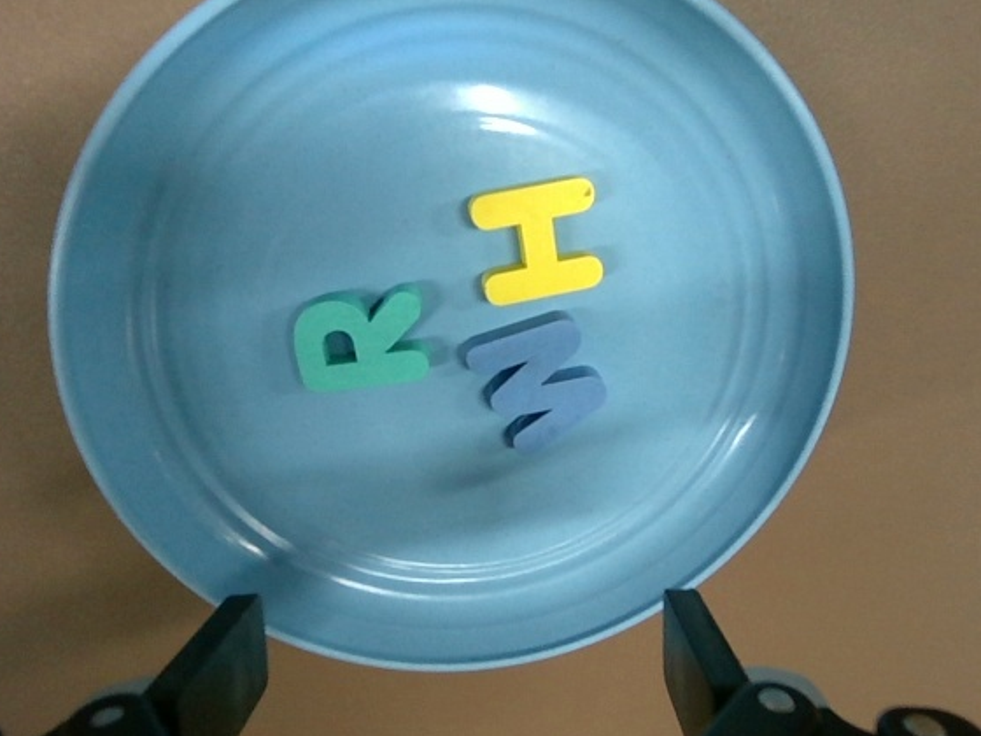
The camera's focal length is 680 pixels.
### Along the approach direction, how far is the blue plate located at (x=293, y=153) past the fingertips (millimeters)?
12mm.

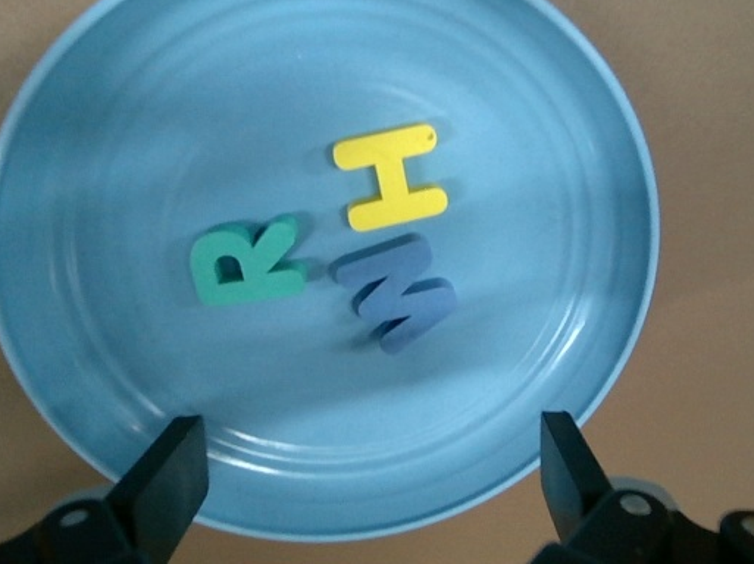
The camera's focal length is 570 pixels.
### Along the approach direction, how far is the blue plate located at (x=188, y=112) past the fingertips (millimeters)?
14mm.

